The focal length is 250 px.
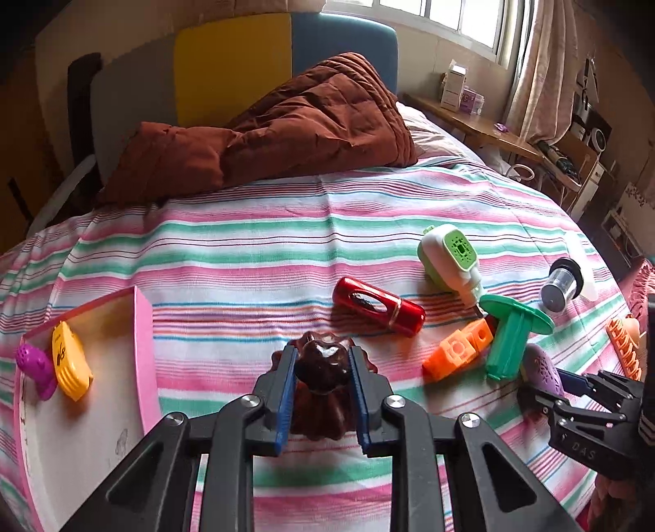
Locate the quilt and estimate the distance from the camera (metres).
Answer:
(266, 135), 0.269 metres

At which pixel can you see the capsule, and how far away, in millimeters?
(379, 306), 181 millimeters

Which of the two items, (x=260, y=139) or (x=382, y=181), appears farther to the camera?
(x=382, y=181)

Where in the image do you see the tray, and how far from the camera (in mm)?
(141,348), 134 mm

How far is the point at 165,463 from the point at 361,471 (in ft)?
0.405

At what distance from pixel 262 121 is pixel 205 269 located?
0.958 feet

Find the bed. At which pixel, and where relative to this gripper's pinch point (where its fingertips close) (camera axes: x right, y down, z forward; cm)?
(287, 229), offset (-3.5, -9.1, 11.7)

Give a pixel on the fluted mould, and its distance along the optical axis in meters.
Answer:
(324, 368), 0.101 meters

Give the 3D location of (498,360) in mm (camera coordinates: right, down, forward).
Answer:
(128, 54, 144)

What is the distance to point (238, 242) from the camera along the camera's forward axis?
0.233 m

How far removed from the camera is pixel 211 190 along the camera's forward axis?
0.274m

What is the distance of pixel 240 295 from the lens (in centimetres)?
19.6

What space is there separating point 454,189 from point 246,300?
0.340m

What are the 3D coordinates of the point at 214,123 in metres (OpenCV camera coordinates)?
(-0.343, -0.520, 0.631)

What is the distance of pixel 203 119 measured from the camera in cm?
60.9

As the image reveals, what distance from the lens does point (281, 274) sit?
213 mm

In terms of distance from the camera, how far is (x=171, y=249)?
0.706 ft

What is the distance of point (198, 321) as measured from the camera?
17.7 cm

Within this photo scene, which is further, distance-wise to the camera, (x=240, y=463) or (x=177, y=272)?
(x=177, y=272)

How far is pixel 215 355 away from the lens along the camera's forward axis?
16.3 centimetres

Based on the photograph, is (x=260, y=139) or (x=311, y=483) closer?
(x=311, y=483)

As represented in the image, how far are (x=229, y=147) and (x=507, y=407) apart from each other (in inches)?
16.04
